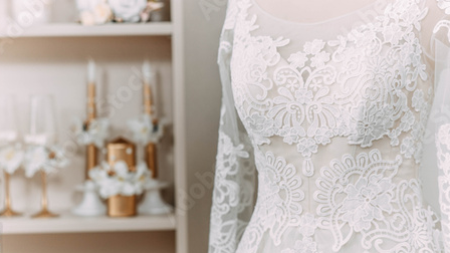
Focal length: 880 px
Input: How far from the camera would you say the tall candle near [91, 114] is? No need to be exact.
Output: It's roughly 173 centimetres from the lens.
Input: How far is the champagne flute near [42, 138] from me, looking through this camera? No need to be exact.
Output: Maybe 169 centimetres.
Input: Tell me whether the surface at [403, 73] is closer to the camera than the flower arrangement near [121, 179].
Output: yes
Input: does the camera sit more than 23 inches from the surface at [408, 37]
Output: yes
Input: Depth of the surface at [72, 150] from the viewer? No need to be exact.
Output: Roughly 179 centimetres from the viewpoint.
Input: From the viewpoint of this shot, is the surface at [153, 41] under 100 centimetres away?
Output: no
